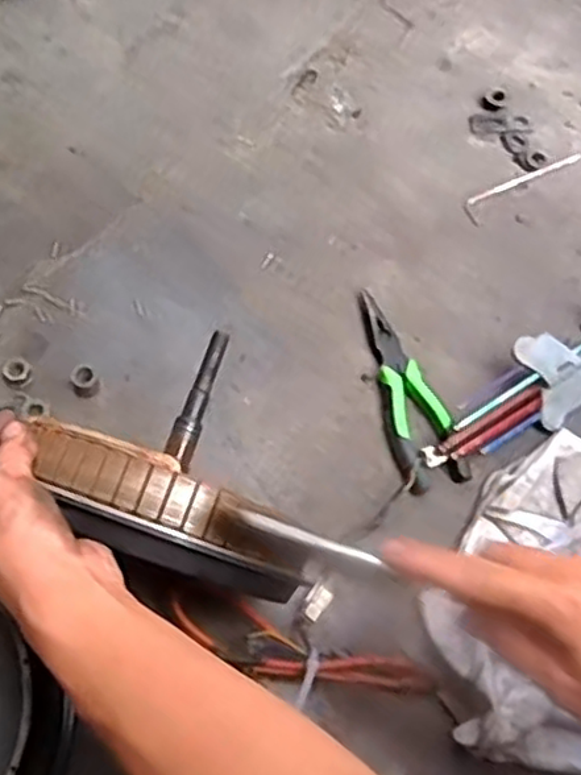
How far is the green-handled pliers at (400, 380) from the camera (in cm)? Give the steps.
Opposite edges: (370, 293), (412, 492)
Actual size parallel to the image plane ≈ 17.9 cm
Size in the image = √((412 - 370)² + (492 - 293)²) = 203 px
Focal length ≈ 800 px
Distance = focal length · actual size / size in the image = 800 · 17.9 / 203 = 70.5 cm
